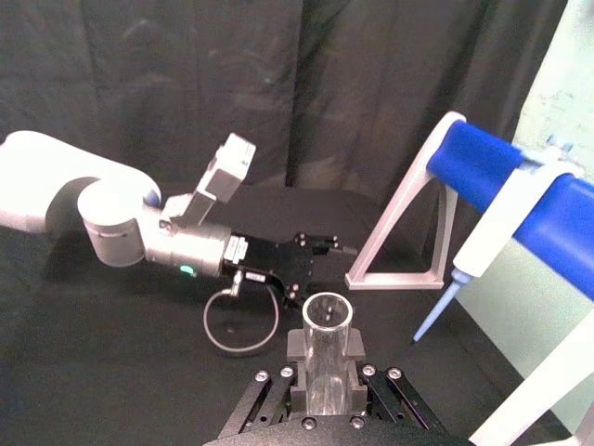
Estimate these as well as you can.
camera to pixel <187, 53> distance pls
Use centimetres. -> It's roughly 66.6 centimetres from the lens.
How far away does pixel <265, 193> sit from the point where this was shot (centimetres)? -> It's 80.4 centimetres away.
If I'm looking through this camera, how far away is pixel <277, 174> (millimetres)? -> 827 millimetres or so.
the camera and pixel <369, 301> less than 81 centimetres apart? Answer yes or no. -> yes
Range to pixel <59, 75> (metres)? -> Pixel <59, 75> sits about 0.664 metres away.
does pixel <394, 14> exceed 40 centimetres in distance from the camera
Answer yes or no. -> yes
